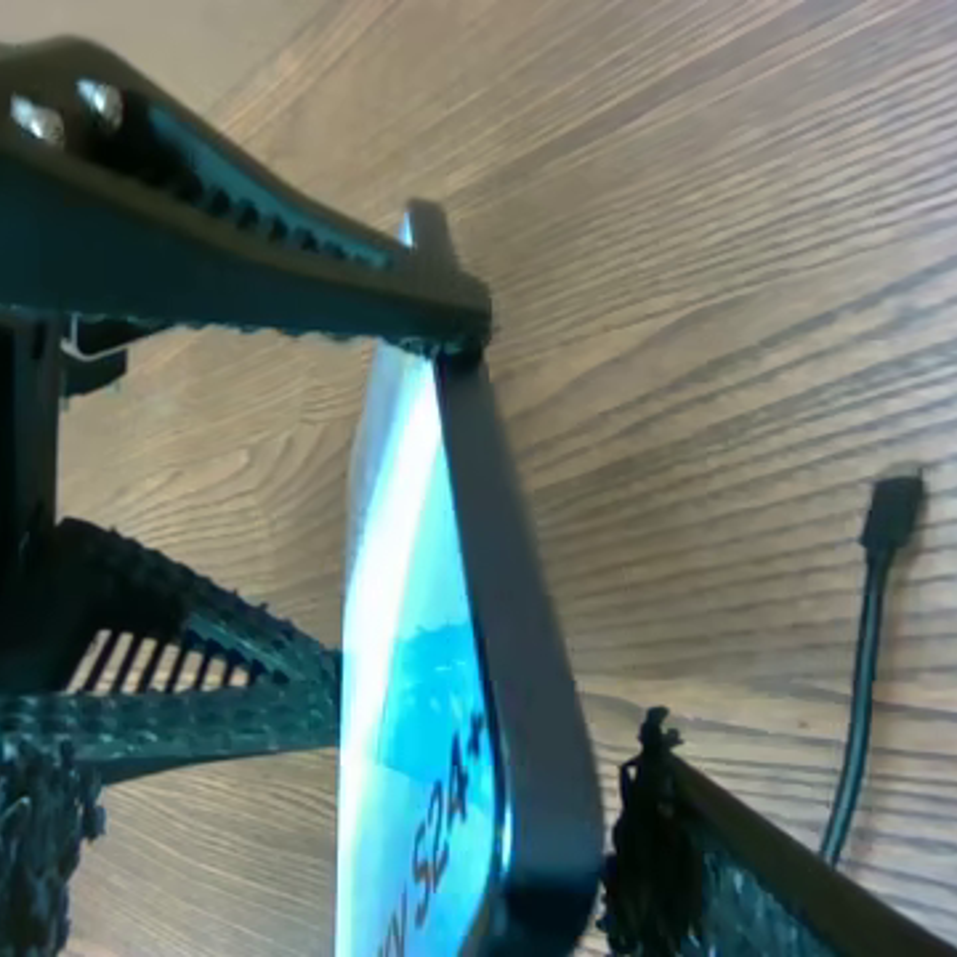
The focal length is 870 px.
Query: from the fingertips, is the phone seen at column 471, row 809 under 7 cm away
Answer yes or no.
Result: Yes.
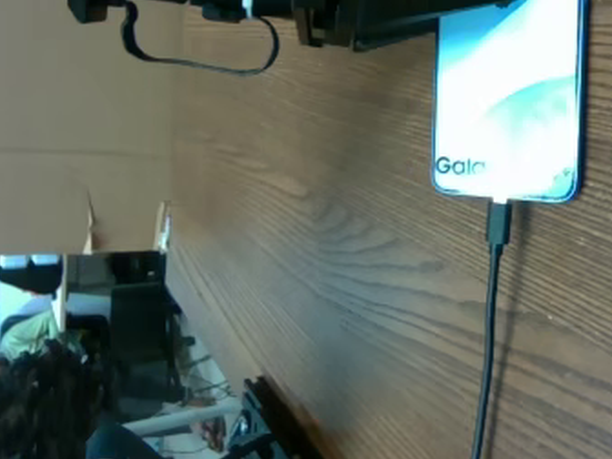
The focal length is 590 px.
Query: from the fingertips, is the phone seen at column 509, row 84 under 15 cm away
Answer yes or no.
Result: No.
